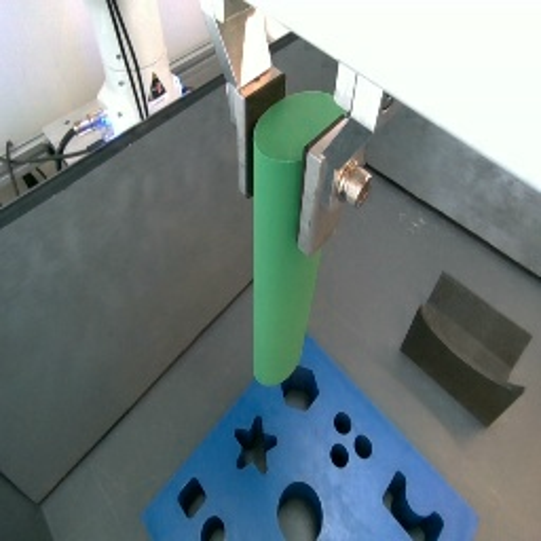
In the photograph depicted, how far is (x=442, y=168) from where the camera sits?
22.57 inches

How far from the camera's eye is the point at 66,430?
378 mm

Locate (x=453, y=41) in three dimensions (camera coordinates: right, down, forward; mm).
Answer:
(35, -32, 61)

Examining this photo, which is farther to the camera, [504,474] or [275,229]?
[504,474]

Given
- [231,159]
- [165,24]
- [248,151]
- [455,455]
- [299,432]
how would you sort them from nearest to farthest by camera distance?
[248,151], [299,432], [455,455], [231,159], [165,24]

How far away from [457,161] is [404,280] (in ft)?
0.640

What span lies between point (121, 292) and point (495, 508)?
466mm

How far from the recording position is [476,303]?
0.450 metres

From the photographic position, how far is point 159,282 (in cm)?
43.5

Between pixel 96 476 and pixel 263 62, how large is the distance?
395 millimetres

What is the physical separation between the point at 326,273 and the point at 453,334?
0.188 meters

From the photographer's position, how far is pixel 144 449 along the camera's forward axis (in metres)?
0.395

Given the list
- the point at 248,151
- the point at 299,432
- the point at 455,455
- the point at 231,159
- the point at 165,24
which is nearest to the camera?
the point at 248,151

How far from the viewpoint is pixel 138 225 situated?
0.421 meters

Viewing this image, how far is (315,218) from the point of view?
124mm

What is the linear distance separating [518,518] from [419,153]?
0.433m

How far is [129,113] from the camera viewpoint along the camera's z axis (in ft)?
1.917

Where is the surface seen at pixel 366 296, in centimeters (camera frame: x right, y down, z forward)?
(15.4, 2.7, 49.8)

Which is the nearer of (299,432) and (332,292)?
(299,432)

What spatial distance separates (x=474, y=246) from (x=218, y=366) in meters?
0.441

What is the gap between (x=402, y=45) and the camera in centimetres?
6.8

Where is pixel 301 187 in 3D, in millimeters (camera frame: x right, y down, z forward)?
(15, -25, 131)

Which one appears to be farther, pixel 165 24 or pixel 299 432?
pixel 165 24
